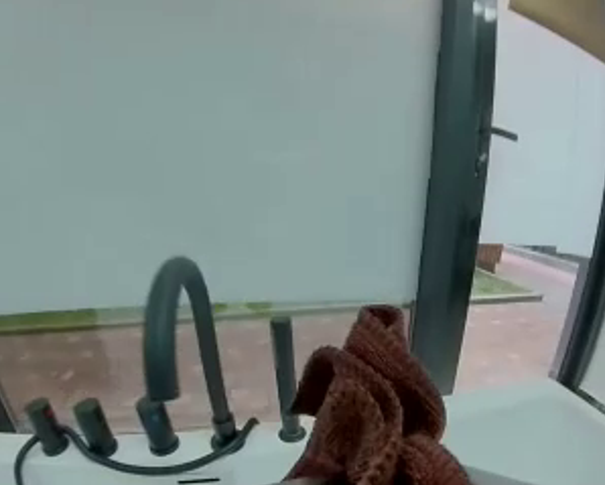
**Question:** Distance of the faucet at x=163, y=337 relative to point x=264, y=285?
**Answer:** 660 mm

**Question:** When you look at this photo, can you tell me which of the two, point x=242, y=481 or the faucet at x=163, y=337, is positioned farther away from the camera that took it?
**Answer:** Point x=242, y=481

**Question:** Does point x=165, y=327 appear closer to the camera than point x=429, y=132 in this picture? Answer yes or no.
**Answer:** Yes

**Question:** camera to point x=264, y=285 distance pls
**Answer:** 880 mm

